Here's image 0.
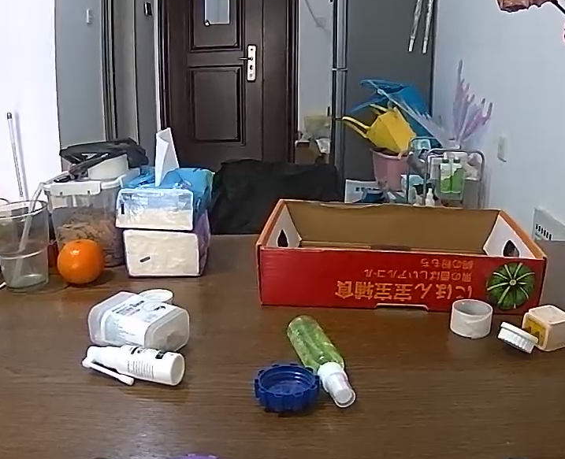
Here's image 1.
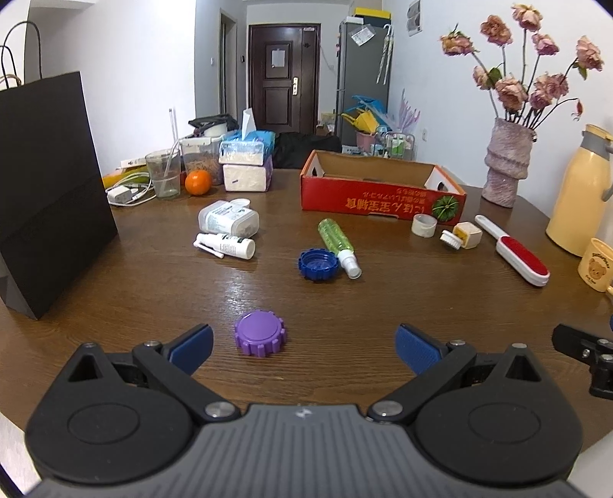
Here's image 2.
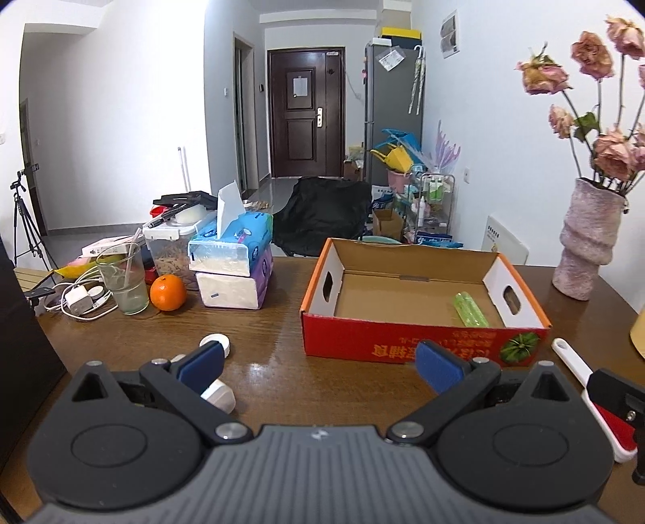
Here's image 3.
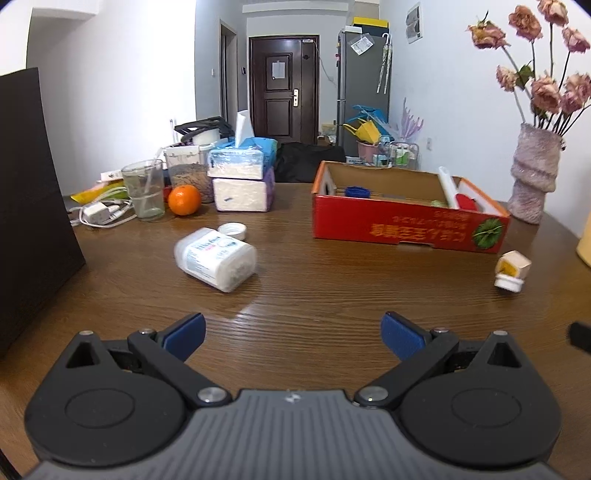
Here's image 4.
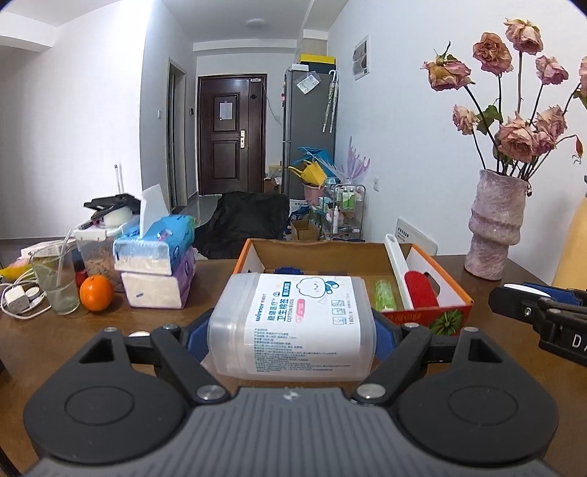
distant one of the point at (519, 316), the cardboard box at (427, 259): The cardboard box at (427, 259)
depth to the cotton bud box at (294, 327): 4.5 in
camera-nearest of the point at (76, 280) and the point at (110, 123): The point at (76, 280)
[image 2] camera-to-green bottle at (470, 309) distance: 16.4 in
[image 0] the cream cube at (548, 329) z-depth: 21.4 in
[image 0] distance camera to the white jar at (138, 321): 21.1 in
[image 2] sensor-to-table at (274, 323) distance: 17.4 in
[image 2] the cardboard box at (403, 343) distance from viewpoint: 13.5 in
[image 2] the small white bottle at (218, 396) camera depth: 10.8 in
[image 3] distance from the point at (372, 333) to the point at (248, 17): 198.6 in
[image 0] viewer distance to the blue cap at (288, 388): 18.9 in
